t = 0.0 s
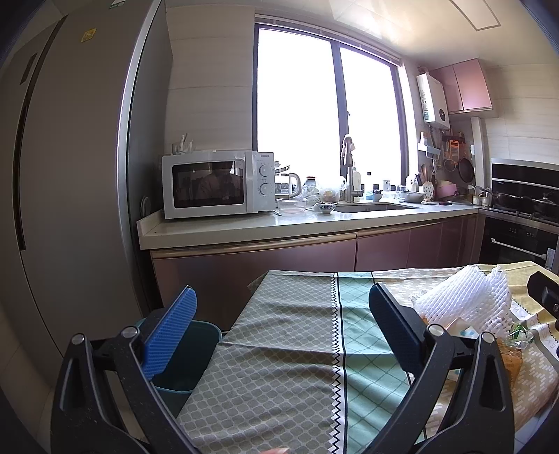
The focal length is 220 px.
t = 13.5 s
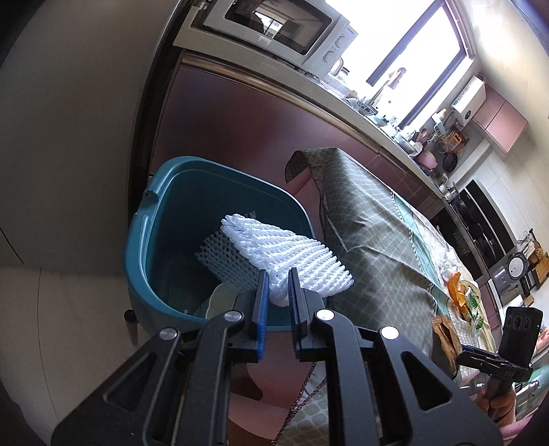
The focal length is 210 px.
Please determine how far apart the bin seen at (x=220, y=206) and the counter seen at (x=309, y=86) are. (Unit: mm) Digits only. 361
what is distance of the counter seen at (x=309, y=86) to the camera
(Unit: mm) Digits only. 411
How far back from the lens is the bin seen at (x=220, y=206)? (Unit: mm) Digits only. 259
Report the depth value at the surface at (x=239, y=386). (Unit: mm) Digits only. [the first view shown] 188
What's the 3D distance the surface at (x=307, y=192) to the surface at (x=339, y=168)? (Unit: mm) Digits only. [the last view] 85
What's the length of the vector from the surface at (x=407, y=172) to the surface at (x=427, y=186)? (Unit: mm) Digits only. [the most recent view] 470
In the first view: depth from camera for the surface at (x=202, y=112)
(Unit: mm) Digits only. 1036
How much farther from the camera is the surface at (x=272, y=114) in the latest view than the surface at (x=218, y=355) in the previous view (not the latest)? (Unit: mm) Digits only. 211
